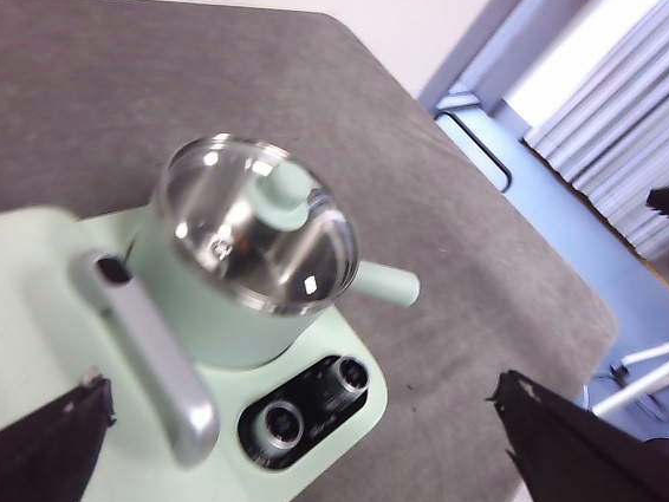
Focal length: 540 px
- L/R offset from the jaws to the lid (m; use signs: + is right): -0.04
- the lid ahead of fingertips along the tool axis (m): 0.26
